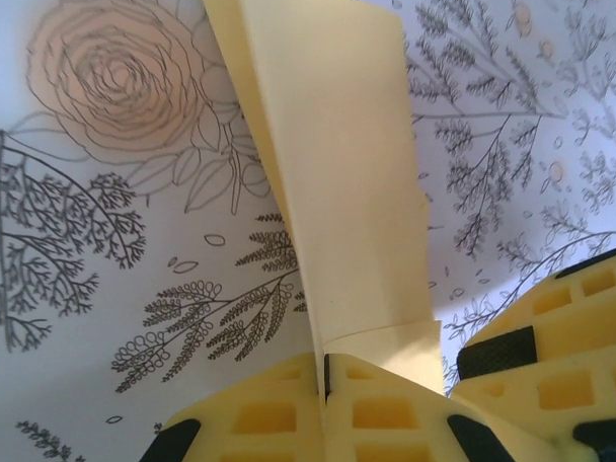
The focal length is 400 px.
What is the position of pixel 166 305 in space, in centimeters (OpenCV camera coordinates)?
(-3.6, 1.9, 10.1)

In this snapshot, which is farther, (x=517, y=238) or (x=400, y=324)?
(x=517, y=238)

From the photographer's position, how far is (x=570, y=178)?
6.96 inches

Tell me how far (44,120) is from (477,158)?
0.139 m

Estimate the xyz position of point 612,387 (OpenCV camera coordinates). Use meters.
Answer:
(0.055, 0.029, 0.070)

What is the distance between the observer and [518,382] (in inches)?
3.33

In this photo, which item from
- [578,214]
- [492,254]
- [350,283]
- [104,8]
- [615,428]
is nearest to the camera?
[615,428]

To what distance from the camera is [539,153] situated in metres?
0.167

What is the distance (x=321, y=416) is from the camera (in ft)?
0.209

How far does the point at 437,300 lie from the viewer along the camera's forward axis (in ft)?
0.459

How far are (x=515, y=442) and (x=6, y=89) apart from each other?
12.8 cm

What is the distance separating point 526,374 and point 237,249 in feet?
0.249

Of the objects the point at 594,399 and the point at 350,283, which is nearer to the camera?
the point at 594,399

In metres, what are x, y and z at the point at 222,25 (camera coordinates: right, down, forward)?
(-0.023, -0.056, 0.107)

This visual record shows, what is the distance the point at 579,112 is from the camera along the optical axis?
181 millimetres

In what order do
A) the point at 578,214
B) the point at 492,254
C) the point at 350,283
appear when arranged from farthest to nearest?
the point at 578,214 > the point at 492,254 > the point at 350,283

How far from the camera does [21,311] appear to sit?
0.088 meters

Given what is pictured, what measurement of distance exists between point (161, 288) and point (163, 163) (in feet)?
0.104

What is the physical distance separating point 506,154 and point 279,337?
117 mm

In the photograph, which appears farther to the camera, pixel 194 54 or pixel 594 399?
pixel 194 54

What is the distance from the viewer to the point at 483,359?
0.346 ft

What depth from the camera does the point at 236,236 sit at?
0.358 feet

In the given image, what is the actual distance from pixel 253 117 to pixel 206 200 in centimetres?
2.7
